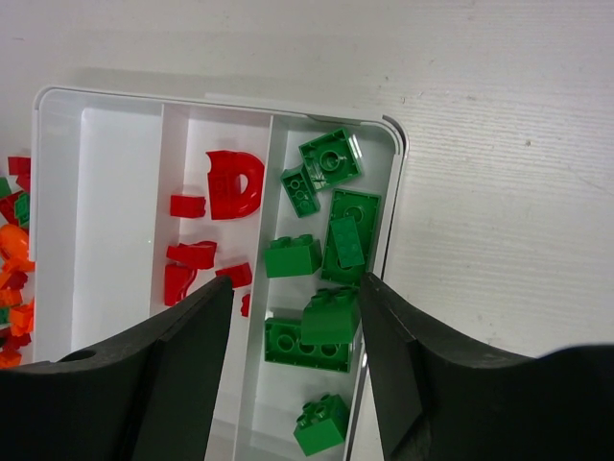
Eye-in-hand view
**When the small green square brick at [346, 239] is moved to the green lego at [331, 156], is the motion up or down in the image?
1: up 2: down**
1

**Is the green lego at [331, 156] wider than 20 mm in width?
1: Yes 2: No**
1

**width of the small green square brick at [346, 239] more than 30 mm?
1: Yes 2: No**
2

